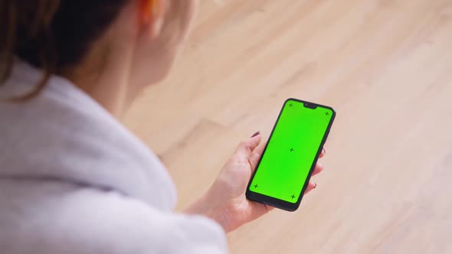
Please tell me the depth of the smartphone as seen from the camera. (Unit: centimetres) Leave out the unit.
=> 114.6
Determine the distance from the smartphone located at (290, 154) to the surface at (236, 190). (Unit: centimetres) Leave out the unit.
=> 9.4
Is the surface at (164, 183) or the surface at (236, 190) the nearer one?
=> surface at (164, 183)
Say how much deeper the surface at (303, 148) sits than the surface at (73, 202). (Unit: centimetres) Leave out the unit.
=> 43.3
